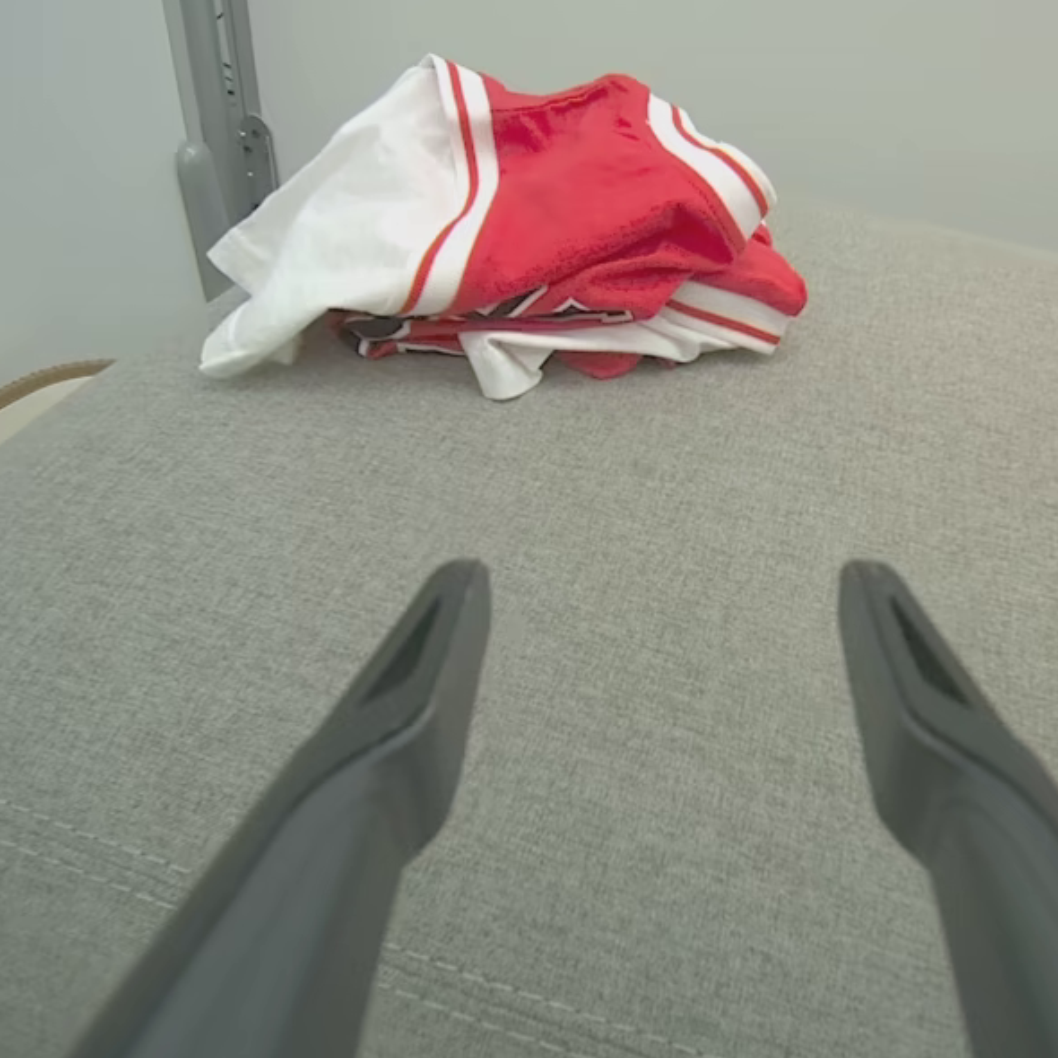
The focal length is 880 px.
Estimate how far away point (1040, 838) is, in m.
0.068
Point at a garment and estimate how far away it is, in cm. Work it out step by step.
Pixel: (497, 203)
Edges: (248, 219), (771, 194)
Span in pixels = sqrt((771 - 248)^2 + (219 - 194)^2) = 524 px
Physical span: about 19.3 cm
Distance = focal length * physical span / span in pixels = 880 * 19.3 / 524 = 32.4 cm
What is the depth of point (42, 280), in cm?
64.7
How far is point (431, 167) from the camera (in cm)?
31.2
